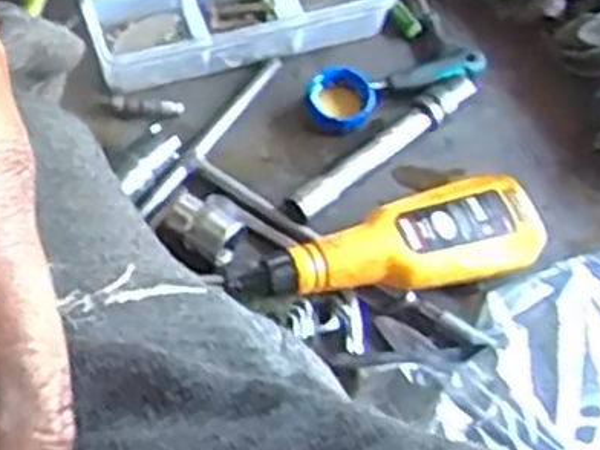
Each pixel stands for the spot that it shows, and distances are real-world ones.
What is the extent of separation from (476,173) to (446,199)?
4.0 centimetres

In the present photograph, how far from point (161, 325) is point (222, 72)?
1.513ft

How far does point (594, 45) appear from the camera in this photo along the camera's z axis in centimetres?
68.2

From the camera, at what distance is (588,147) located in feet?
2.23

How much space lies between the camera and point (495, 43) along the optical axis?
717 mm

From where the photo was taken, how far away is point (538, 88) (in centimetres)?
70.1

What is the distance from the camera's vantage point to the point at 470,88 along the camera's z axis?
674 mm

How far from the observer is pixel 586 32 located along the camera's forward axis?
2.244 feet

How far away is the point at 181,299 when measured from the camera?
25.8 centimetres

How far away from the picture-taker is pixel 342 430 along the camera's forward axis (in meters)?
0.21

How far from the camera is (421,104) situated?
67.9cm

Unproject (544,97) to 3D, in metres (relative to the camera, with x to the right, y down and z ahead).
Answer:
(0.159, -0.083, 0.699)

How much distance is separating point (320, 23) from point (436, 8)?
91mm

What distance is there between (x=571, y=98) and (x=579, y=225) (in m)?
0.09

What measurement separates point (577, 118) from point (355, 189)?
0.15 metres

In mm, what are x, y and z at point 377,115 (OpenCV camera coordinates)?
(49, -70, 681)

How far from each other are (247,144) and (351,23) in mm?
107

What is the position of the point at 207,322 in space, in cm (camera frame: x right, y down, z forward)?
(-2.3, 2.4, 26.0)
